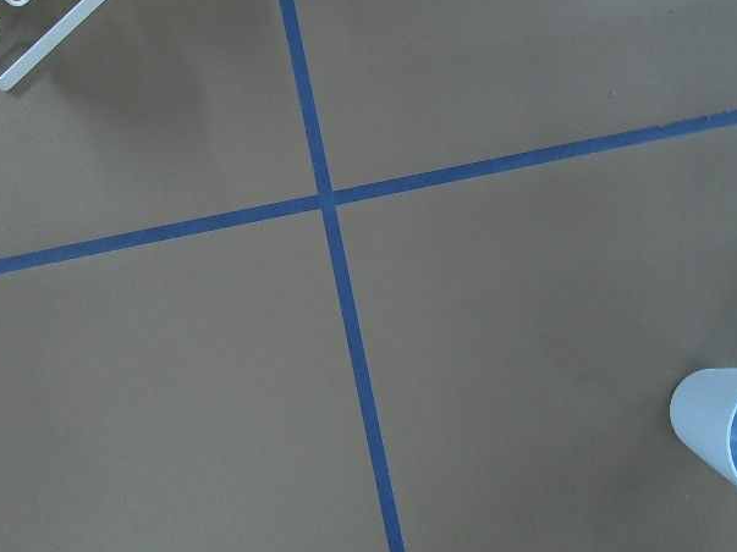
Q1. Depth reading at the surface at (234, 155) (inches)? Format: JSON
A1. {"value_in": 15.4}

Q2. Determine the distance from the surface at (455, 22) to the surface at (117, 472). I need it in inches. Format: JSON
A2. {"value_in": 15.2}

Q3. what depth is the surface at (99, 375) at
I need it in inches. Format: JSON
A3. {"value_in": 15.4}

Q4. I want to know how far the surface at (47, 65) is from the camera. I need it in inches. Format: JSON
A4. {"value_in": 15.6}

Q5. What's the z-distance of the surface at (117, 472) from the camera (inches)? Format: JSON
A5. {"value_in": 15.3}

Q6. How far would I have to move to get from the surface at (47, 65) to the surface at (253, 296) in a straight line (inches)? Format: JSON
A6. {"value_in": 8.5}

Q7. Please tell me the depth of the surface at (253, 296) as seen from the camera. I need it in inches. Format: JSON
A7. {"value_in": 15.3}

